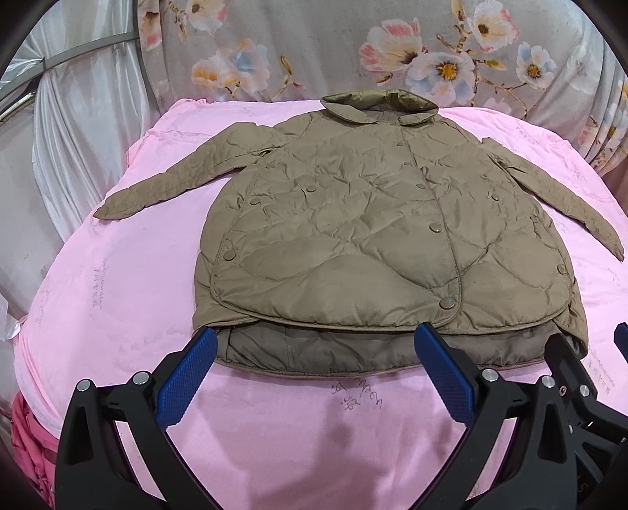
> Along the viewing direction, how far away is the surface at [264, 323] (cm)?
Maybe 18.3 centimetres.
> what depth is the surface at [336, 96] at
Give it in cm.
It's about 47.4 centimetres away.
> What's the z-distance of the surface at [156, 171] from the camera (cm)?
That's 42.7 centimetres.
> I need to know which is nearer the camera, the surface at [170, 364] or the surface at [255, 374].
The surface at [170, 364] is nearer the lens.
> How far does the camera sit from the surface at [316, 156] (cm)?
It's roughly 37.3 centimetres from the lens.
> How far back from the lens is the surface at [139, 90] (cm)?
The camera is 46.1 centimetres from the surface at [139, 90].
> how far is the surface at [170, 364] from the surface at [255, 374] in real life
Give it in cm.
approx 12.0 centimetres
